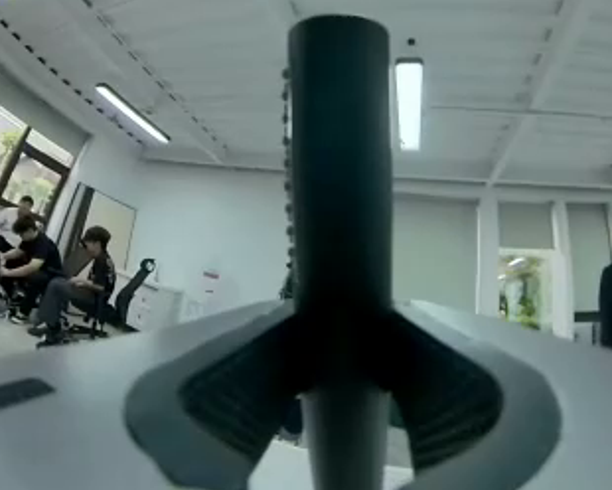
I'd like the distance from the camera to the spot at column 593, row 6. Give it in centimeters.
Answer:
83.6 centimeters or so.
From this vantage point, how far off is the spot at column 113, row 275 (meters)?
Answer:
About 3.004 meters.
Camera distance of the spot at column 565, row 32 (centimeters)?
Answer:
It's about 108.8 centimeters away.
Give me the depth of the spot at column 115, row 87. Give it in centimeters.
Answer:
Its depth is about 312.3 centimeters.
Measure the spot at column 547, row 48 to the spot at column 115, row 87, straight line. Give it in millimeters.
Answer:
Roughly 4568 millimeters in a straight line.
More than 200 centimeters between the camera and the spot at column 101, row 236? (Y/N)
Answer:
Y.
